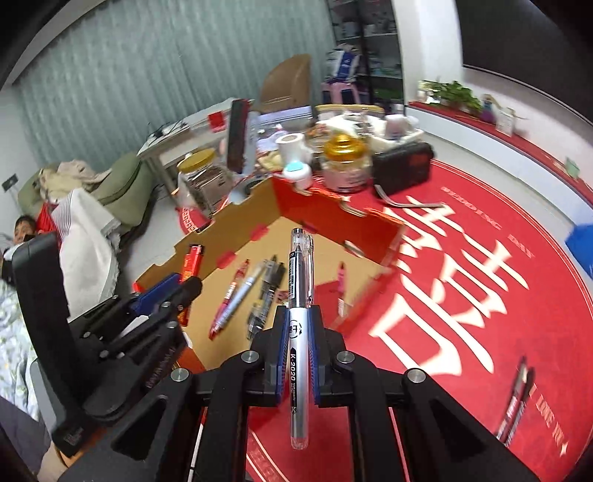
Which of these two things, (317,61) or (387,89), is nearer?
(387,89)

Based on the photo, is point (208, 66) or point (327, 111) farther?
point (208, 66)

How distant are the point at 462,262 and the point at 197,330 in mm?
419

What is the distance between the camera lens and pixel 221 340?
28.6 centimetres

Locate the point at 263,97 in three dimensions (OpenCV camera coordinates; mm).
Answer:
(-294, -1304, 1576)

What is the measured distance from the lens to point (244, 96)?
5.975 feet

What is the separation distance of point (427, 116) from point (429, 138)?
19.4cm

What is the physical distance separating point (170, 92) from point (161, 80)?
0.555 feet

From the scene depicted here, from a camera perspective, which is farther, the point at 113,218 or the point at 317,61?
the point at 317,61

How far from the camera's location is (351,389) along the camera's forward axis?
6.4cm

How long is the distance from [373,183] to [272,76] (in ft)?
5.857

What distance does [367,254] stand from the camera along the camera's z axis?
326 millimetres

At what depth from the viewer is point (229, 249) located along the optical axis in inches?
15.17

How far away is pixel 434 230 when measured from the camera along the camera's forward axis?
347mm

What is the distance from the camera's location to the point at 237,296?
0.317 meters

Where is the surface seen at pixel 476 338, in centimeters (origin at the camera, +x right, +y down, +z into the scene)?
(22.7, 10.9, 21.1)

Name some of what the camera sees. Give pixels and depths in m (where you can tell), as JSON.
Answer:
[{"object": "red round mat", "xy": [463, 296], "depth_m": 0.256}, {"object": "clear cap", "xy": [298, 272]}, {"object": "person", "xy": [24, 230]}, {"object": "lighter", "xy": [191, 265], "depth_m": 0.196}]

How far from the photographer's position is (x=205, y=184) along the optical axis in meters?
0.544
